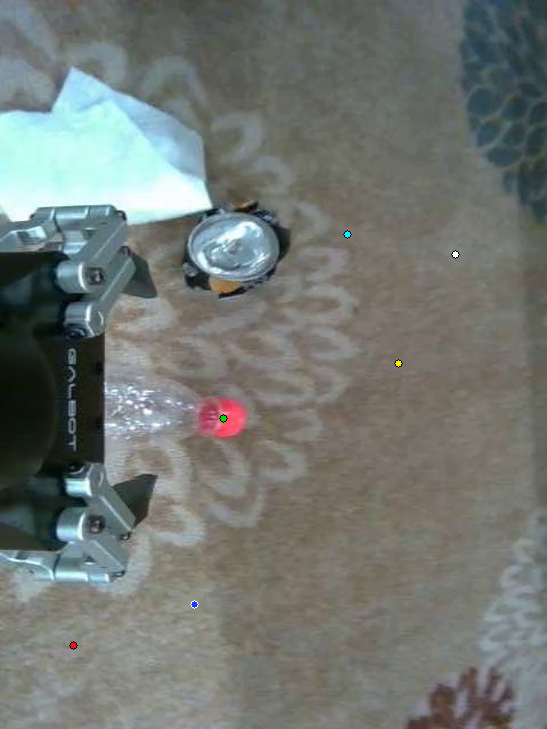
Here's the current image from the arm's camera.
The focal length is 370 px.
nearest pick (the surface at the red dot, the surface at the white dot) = surface at the red dot
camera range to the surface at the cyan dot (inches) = 15.1
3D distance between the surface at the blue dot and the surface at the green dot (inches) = 7.0
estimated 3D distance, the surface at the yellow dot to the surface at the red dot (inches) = 13.6
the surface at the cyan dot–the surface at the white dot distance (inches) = 5.1
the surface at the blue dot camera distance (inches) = 13.0
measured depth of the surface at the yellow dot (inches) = 16.5
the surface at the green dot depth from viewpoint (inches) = 11.5
